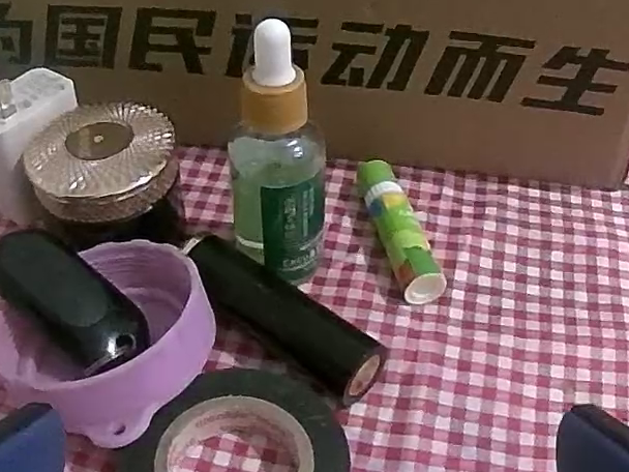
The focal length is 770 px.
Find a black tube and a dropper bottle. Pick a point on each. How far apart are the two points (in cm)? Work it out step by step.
Black tube: pixel (289, 319), depth ≈ 23.0 cm
Dropper bottle: pixel (278, 179), depth ≈ 23.4 cm
Gap in the image plane ≈ 4.2 cm
Depth gap = 23.4 − 23.0 = 0.4 cm
Total distance = √(gap in the image plane² + depth gap²) = √(4.2² + 0.4²) = 4.2 cm
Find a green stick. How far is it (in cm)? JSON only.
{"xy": [399, 231], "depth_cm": 26.4}
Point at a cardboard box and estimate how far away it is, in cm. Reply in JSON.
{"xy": [351, 13], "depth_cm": 26.6}
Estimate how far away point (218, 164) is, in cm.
31.4
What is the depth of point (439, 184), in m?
0.30
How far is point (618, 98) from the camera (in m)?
0.27
